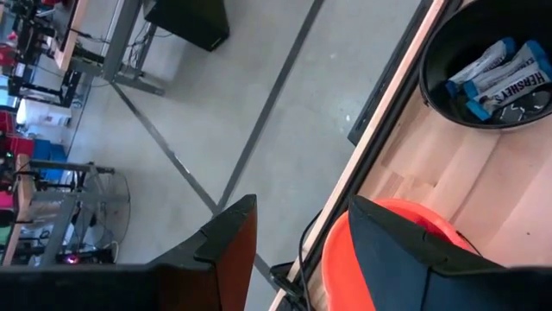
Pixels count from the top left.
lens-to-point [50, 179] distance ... 3.35 m
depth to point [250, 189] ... 1.81 m
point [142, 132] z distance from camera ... 2.91 m
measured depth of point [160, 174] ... 2.57 m
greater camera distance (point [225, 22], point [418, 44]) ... point [225, 22]
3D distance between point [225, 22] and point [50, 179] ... 2.94 m
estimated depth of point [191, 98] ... 2.40 m
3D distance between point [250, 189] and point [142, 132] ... 1.72 m
